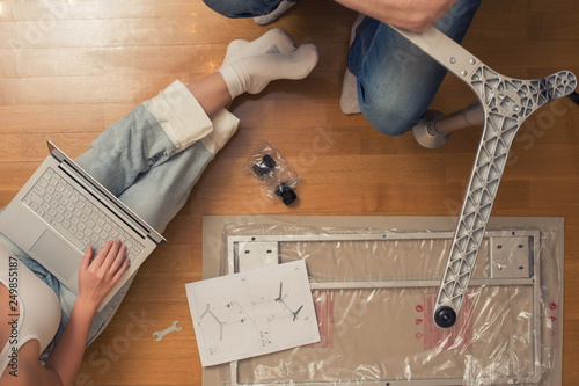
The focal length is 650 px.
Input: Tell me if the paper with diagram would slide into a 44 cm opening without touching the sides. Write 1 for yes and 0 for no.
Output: 1
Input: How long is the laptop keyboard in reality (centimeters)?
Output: 27 cm.
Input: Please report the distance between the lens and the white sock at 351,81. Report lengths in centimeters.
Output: 155 cm.
